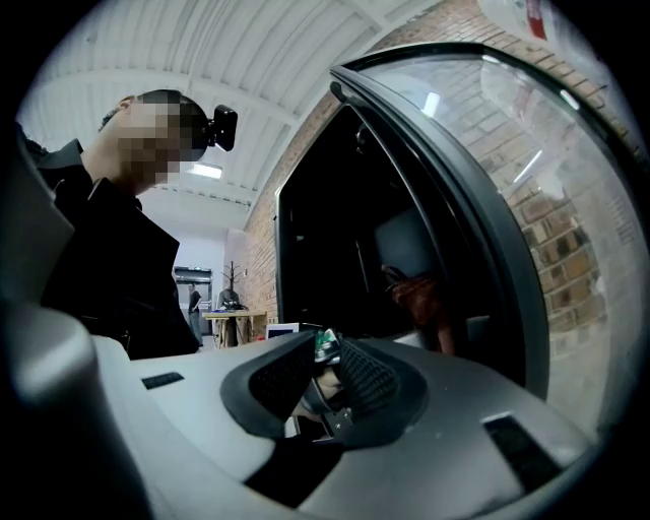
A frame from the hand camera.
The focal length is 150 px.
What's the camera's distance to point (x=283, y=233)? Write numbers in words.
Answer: forty centimetres
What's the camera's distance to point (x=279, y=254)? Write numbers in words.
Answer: thirty-seven centimetres
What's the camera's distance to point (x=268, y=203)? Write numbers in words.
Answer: one hundred seventy-two centimetres
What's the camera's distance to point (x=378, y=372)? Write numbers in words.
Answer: six centimetres
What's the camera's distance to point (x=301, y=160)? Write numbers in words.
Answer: thirty-four centimetres
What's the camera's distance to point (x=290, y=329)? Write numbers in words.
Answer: seventeen centimetres
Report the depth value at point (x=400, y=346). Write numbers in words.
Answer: eight centimetres
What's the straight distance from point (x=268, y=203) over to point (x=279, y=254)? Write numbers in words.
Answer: one hundred sixty centimetres
